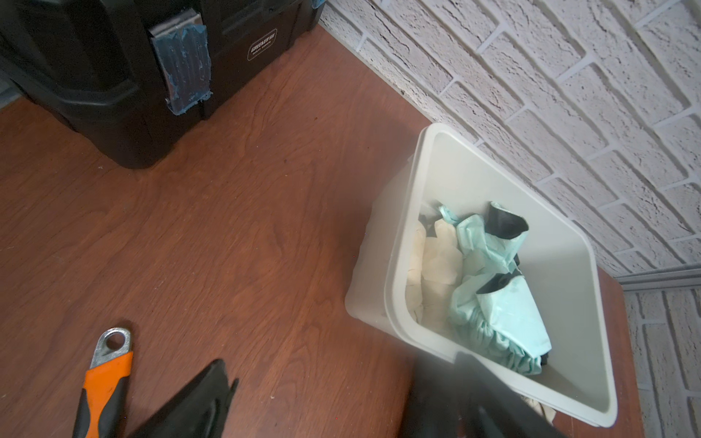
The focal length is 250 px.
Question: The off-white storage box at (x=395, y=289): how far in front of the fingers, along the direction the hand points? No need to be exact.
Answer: Roughly 8 cm ahead of the tips.

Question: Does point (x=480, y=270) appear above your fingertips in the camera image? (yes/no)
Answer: Yes.

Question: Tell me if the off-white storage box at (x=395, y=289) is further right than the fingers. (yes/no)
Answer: yes

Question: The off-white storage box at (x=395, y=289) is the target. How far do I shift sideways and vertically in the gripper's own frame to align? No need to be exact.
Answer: Move 4 cm right and 3 cm down.

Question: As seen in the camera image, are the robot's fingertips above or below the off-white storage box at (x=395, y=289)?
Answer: In the camera image, the robot's fingertips are below the off-white storage box at (x=395, y=289).

